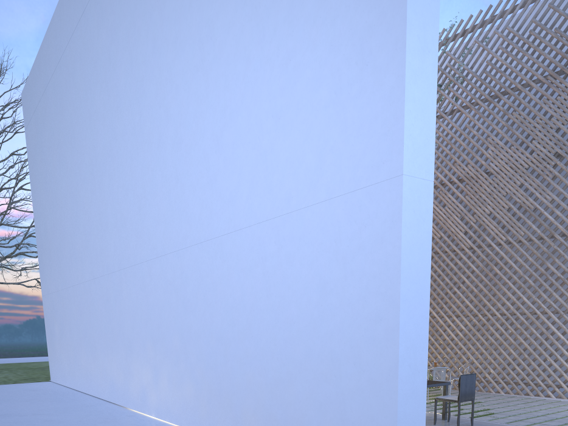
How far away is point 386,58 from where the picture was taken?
2421 mm

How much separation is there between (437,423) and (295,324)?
1.87 meters

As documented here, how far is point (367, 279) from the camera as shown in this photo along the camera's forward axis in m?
2.32

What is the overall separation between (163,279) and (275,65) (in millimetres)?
1877

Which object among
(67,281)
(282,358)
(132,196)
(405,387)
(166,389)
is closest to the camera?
(405,387)

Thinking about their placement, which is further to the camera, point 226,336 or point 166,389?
point 166,389

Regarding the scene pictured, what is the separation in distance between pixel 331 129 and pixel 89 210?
13.3 ft

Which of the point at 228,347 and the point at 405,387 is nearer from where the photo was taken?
the point at 405,387

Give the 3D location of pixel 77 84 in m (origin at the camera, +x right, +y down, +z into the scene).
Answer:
(-2.19, -1.25, 6.25)

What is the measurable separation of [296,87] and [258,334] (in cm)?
127

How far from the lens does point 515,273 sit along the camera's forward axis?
19.0ft

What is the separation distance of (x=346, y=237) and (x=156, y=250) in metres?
2.31

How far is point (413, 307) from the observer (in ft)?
7.15

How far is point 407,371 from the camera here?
2.11m

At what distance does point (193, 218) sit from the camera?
3.80 metres

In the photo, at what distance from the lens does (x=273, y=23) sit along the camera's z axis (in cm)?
315

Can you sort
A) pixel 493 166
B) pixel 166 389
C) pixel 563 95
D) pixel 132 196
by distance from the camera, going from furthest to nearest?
pixel 493 166, pixel 563 95, pixel 132 196, pixel 166 389

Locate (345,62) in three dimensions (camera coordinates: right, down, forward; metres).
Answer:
(0.27, -0.60, 2.63)

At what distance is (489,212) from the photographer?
612 cm

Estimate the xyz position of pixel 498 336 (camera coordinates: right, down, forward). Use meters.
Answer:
(2.46, 1.31, 5.69)

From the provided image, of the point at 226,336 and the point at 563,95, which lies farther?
the point at 563,95

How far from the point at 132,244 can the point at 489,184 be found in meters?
3.96

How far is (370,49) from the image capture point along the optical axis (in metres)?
2.51
